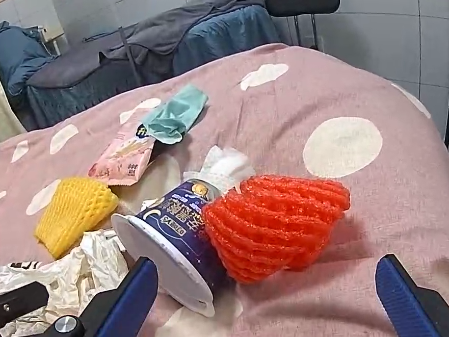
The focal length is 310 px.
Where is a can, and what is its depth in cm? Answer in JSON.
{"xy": [165, 233], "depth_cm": 16.7}
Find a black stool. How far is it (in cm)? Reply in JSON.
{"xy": [296, 1], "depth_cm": 109.6}
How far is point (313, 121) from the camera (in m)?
0.283
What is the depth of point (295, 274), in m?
0.167
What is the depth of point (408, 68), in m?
1.154
